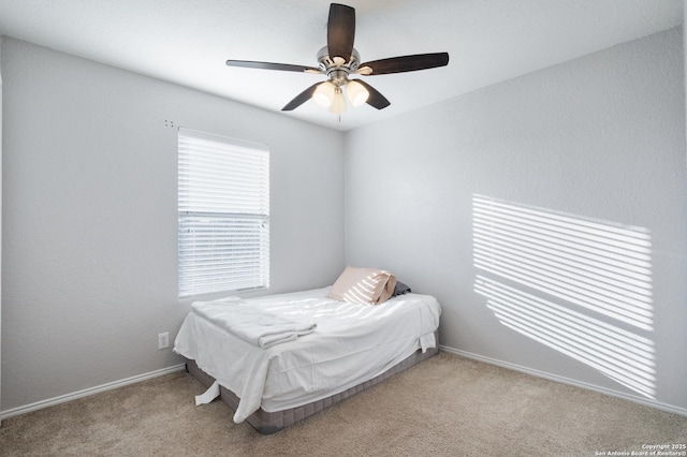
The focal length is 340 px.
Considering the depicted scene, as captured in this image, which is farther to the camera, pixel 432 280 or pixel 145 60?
pixel 432 280

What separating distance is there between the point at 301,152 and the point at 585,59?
2.69 m

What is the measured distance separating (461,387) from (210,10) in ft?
10.0

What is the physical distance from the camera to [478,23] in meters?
2.15

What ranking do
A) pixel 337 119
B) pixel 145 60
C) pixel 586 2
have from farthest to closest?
pixel 337 119 → pixel 145 60 → pixel 586 2

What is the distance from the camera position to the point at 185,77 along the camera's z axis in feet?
9.32

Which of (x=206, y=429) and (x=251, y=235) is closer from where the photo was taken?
(x=206, y=429)

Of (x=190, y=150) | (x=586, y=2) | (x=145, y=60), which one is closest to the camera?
(x=586, y=2)

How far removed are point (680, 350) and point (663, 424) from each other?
478mm

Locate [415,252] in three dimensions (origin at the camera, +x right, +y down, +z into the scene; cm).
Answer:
(77, 26, 364)

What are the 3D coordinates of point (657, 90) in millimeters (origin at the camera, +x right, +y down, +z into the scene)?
(2091, -918, 2279)

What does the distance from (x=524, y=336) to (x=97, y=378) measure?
3346 millimetres

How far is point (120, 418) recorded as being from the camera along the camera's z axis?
218cm

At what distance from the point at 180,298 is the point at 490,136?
3.10m

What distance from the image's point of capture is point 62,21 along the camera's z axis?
6.91 feet

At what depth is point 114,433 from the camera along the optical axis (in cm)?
202

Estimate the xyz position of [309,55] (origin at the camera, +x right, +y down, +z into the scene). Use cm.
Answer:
(-25, -128, 252)

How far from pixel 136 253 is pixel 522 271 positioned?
315cm

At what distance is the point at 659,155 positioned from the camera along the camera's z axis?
228cm

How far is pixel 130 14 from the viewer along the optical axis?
2035 millimetres

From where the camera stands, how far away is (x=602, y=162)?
2488mm

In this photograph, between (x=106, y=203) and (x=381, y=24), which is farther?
(x=106, y=203)

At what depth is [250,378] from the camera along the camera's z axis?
2008 mm
